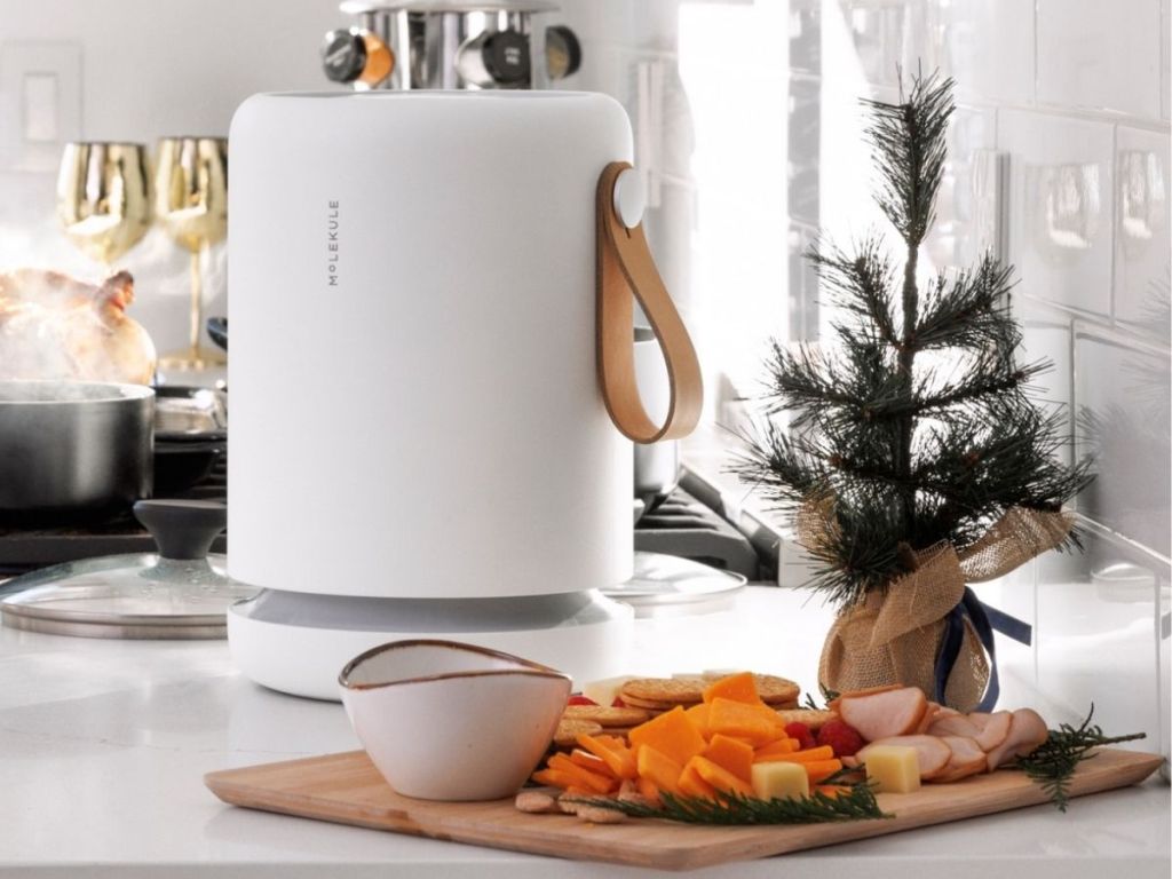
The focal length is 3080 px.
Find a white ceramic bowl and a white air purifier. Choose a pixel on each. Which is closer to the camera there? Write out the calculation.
White ceramic bowl: pixel (452, 718), depth ≈ 136.6 cm
White air purifier: pixel (435, 378), depth ≈ 156.8 cm
Depths: 136.6 < 156.8
Answer: white ceramic bowl
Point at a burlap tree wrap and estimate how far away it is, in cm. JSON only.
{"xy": [924, 608], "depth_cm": 152.8}
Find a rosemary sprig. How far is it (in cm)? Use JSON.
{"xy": [754, 808], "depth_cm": 132.5}
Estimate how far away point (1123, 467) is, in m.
1.509
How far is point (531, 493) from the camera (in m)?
1.587
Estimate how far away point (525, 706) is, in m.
1.373
